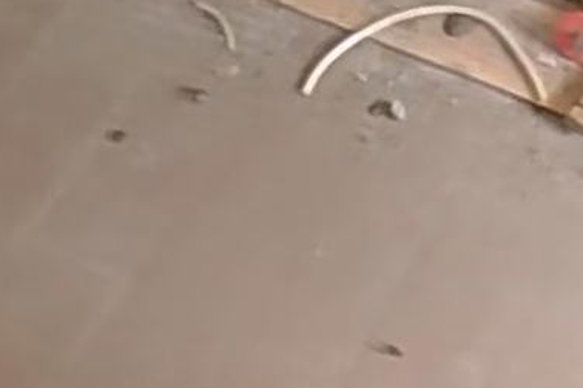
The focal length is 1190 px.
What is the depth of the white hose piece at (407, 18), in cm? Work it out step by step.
Endpoints: (299, 83), (547, 92)
True size ≈ 33.1 cm
Size in pixels = √((547 − 299)² + (92 − 83)²) = 248 px
Depth = focal length × true size / size in pixels = 1190 × 33.1 / 248 = 158.8 cm
